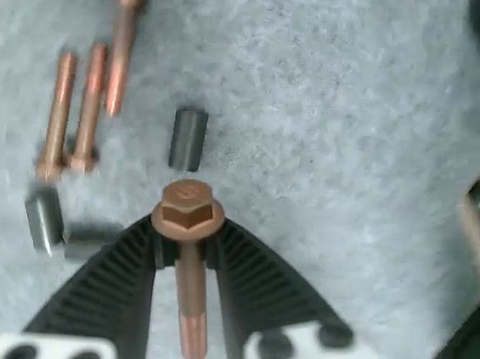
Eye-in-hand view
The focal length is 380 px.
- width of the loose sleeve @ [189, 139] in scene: 1.8 cm.
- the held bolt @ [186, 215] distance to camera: 10.6 cm.
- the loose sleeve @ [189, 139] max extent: 3.5 cm.
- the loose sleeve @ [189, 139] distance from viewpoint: 20.9 cm.
